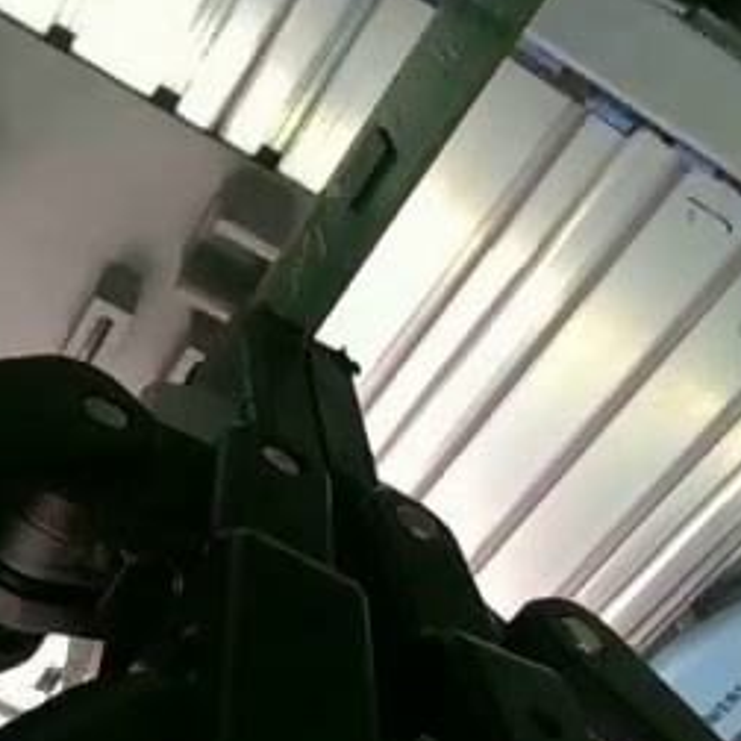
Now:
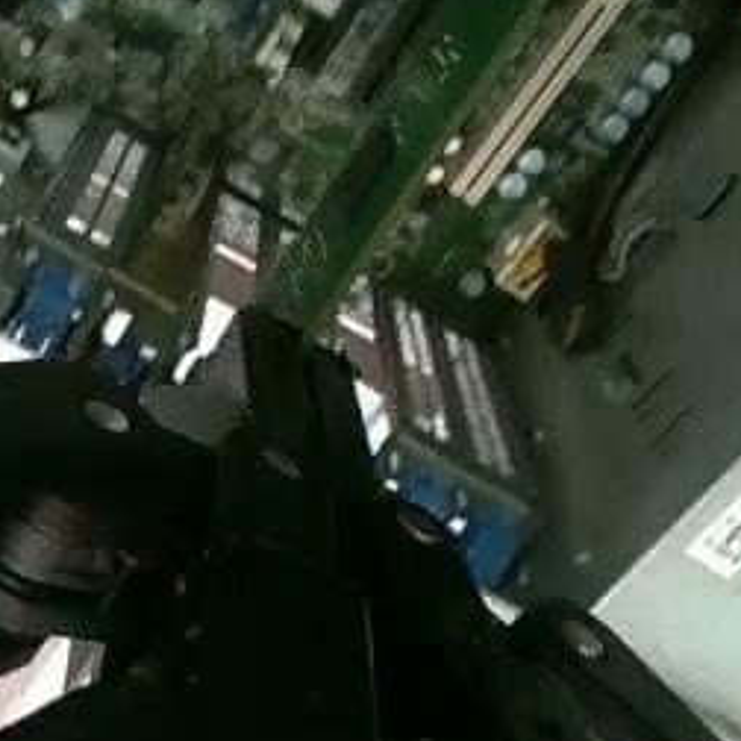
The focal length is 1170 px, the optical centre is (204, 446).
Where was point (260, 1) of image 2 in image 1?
out of view
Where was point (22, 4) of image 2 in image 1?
out of view
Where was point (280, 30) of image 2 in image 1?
out of view
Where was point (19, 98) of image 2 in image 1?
out of view
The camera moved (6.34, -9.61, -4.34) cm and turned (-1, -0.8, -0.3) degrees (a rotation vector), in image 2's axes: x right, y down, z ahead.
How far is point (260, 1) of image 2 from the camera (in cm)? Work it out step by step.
Match in image 1: out of view, so can't triangulate
Depth by eye: about 34.1 cm
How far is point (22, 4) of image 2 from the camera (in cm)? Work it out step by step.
Match in image 1: out of view, so can't triangulate
Depth by eye: about 34.6 cm
